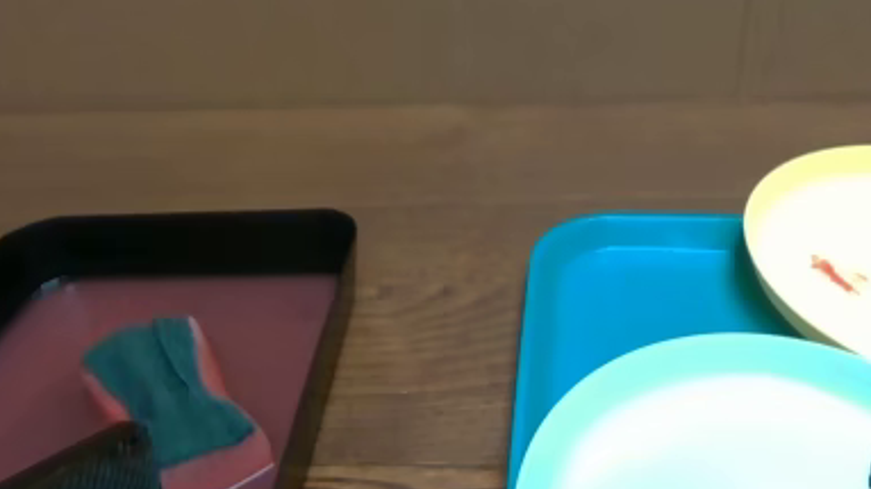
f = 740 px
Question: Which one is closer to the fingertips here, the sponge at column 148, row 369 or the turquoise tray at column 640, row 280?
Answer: Should be the sponge.

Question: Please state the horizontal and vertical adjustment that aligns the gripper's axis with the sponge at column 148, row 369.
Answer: Aligning the claw with the sponge at column 148, row 369 in the gripper frame takes 15.2 cm left and 12.2 cm down.

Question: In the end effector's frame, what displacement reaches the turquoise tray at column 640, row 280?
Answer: The gripper should go 6.4 cm right, 13.9 cm down and 26.6 cm forward.

